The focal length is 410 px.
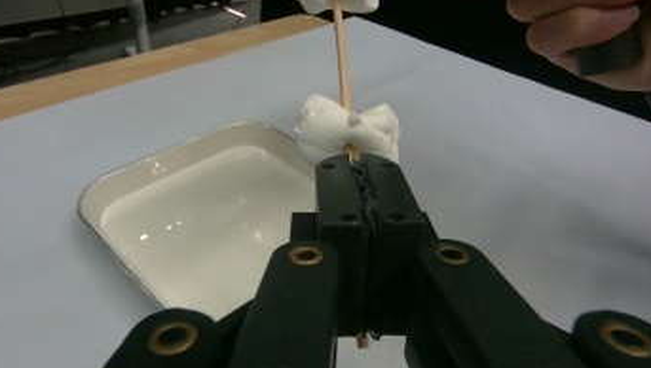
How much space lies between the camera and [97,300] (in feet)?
0.694

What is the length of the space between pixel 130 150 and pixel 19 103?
16.1 cm

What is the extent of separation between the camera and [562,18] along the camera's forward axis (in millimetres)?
173

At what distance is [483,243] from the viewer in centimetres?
27.8

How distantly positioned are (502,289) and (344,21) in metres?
0.584

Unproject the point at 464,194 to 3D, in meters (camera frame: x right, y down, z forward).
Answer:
(0.105, 0.008, 0.316)

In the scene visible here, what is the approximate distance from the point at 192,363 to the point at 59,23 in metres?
2.227

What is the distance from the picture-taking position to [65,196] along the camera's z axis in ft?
0.873

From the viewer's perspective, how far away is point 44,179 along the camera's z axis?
0.906ft

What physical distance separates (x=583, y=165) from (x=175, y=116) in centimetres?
36.1

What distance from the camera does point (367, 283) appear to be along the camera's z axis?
0.081 metres

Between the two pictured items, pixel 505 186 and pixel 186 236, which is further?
pixel 505 186

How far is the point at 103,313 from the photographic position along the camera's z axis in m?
0.207

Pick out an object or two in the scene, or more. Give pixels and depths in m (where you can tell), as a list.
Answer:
- thin wooden skewer (340,54)
- white tray (198,224): 0.258 m

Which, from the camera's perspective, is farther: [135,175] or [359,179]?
[135,175]

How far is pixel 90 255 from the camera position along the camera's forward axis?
233mm

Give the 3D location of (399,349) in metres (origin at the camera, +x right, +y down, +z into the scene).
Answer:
(0.038, 0.084, 0.212)

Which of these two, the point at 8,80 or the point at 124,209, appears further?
the point at 8,80
